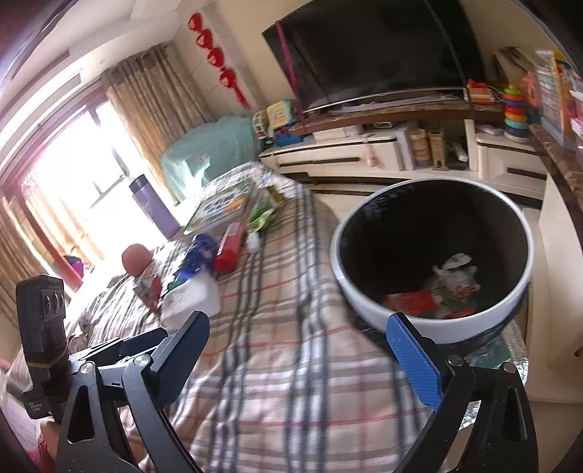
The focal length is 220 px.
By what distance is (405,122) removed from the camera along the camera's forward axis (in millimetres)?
954

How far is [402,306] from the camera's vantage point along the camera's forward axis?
218 mm

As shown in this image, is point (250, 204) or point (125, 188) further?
point (125, 188)

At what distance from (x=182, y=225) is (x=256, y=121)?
133.8cm

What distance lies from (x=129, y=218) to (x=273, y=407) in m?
3.380

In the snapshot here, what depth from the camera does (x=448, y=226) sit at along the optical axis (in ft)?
0.804

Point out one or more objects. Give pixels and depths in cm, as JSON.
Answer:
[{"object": "red wrapper", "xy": [411, 302], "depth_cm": 22.5}, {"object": "foam tray", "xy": [192, 297], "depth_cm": 24.8}, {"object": "white bin", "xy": [433, 254], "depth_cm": 26.5}]

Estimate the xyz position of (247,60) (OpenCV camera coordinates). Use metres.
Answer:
(-0.402, -1.593, 1.349)

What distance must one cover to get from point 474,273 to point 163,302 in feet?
1.377

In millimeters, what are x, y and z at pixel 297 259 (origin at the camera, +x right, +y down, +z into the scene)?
(2, 12, 261)

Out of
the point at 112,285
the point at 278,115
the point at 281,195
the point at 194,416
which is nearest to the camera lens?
the point at 194,416

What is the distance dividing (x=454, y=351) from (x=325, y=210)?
0.900ft

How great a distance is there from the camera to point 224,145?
1565 mm

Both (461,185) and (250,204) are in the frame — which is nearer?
(461,185)

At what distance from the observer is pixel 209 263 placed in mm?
295

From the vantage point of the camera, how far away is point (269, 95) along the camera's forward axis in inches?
61.58

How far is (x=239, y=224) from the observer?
0.352m

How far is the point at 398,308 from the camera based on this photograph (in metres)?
0.216
